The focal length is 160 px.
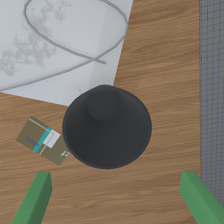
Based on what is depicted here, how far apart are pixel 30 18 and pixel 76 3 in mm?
65

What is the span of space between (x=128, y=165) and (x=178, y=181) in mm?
98

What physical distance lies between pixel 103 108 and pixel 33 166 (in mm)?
166

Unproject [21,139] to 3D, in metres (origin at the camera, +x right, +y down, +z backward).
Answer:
(-0.152, 0.046, -0.262)

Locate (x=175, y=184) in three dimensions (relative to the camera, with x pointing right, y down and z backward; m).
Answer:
(0.115, 0.133, -0.308)

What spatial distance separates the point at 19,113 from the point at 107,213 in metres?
0.250

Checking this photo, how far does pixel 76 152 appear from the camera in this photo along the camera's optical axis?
163 millimetres

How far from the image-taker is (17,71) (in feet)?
0.753

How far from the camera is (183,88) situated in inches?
10.00

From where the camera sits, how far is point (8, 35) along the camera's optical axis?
0.704ft

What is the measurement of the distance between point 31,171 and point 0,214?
129 millimetres

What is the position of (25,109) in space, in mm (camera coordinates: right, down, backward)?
(-137, -3, -248)

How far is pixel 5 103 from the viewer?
243mm

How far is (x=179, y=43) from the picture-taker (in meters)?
0.234

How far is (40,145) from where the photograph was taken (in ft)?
0.877

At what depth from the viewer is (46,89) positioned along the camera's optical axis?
0.240 m

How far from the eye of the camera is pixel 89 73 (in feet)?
0.779
